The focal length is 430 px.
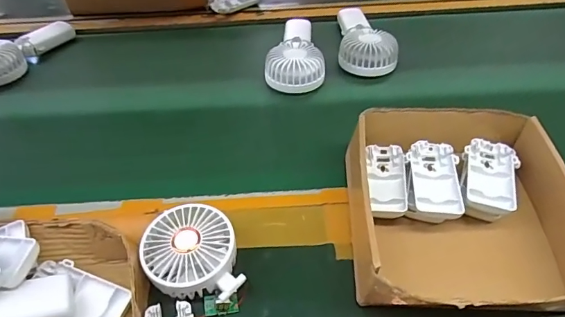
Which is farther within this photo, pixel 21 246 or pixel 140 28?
pixel 140 28

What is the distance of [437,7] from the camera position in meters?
0.789

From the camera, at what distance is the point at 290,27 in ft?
2.345

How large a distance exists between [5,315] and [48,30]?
0.535m

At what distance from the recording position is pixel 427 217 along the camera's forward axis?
444 millimetres

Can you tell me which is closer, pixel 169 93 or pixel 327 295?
pixel 327 295

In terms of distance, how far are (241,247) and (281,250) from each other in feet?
0.132

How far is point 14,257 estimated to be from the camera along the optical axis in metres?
0.388

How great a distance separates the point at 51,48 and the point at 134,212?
0.414m

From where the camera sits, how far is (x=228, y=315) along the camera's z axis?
396 millimetres

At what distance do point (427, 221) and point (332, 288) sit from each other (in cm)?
12.3

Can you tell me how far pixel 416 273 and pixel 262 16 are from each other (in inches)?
21.39

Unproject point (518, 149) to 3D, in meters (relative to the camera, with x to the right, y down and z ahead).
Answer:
(0.259, -0.010, 0.472)

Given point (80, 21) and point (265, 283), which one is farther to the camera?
point (80, 21)

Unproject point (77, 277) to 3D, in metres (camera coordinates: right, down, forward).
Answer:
(-0.192, 0.111, 0.404)

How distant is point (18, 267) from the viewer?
37.6 cm

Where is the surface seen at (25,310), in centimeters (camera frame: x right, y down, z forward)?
(-22.2, 13.1, 37.2)

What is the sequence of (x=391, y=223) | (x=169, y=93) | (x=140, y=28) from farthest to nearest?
(x=140, y=28)
(x=169, y=93)
(x=391, y=223)

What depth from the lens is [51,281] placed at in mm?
391

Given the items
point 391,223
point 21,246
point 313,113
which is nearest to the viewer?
point 21,246

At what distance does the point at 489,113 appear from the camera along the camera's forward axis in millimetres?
469

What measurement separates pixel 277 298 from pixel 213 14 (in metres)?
0.549

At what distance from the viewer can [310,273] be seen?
1.389ft
